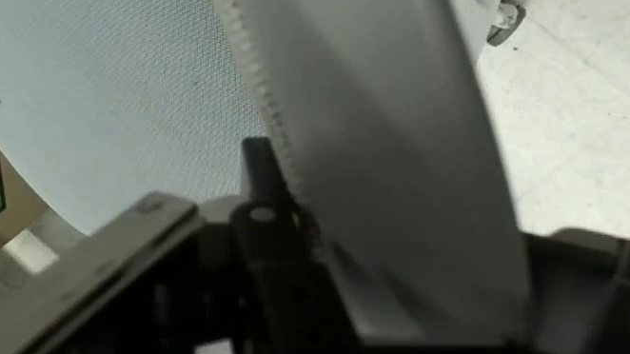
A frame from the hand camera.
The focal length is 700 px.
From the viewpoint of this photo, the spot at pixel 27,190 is 1231mm away.
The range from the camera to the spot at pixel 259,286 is 102mm.
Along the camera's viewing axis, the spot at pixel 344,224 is 133mm out.
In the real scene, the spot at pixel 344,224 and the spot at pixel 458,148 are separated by 25mm, point to point.
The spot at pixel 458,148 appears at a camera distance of 122mm.
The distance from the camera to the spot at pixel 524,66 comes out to 1057mm.
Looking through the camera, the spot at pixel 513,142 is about 1112mm away.
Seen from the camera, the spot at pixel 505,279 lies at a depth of 131mm.
